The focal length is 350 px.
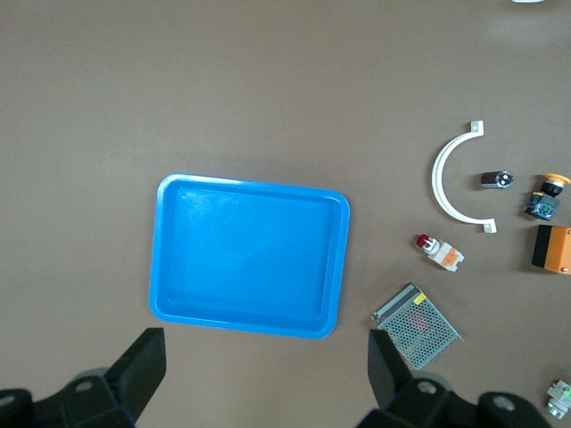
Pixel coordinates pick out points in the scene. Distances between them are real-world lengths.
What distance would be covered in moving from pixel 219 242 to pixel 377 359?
51.6 cm

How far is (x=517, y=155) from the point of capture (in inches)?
24.17

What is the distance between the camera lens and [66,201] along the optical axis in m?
0.62

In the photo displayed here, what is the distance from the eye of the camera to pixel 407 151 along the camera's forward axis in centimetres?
61.3

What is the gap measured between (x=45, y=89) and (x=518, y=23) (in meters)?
0.84

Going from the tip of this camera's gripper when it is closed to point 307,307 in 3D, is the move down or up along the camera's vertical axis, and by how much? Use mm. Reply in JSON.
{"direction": "down", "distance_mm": 101}

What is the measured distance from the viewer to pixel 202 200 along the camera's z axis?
61.8 cm

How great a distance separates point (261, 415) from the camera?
65.1 centimetres

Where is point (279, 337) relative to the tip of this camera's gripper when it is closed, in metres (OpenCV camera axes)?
(-0.006, 0.160, 0.475)

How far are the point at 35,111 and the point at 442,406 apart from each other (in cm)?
75.0

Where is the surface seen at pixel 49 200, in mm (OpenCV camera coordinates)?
(-432, -32, 620)

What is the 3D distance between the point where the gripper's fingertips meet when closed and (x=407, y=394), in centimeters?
7.8

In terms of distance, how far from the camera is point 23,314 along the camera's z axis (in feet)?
2.09

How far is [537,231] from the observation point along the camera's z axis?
2.043 feet

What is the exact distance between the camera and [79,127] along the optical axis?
610 millimetres

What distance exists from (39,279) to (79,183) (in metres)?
0.20

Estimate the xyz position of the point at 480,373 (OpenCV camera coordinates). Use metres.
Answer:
(0.361, 0.292, 0.644)

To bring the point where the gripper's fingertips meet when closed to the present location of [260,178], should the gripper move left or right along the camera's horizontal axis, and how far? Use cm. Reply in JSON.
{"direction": "left", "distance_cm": 3.8}

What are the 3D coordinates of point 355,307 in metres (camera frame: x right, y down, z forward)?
(0.124, 0.164, 0.635)

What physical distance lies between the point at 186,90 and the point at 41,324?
50.7cm

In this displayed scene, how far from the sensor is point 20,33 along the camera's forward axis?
598 millimetres

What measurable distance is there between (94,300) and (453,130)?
722 mm
